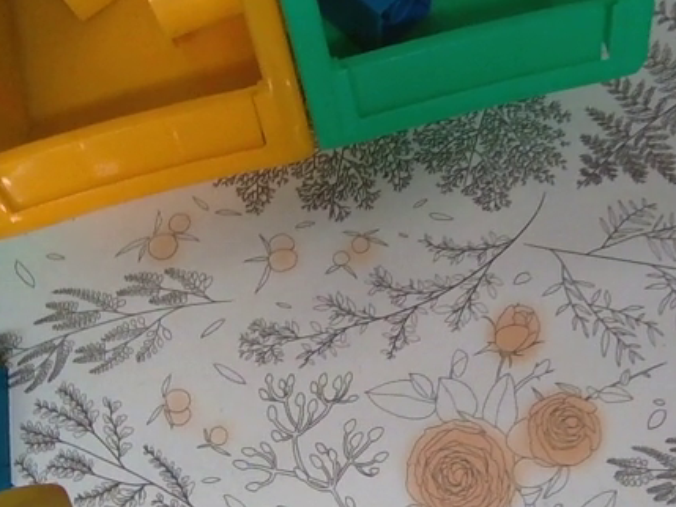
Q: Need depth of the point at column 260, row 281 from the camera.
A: It's 23.9 cm away.
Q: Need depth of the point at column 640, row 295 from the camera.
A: It's 22.5 cm away.
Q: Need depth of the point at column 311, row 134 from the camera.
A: It's 21.4 cm away.
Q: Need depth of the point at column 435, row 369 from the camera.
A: It's 22.6 cm away.
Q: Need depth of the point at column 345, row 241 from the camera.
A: It's 24.0 cm away.
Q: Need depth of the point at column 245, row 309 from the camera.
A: It's 23.7 cm away.
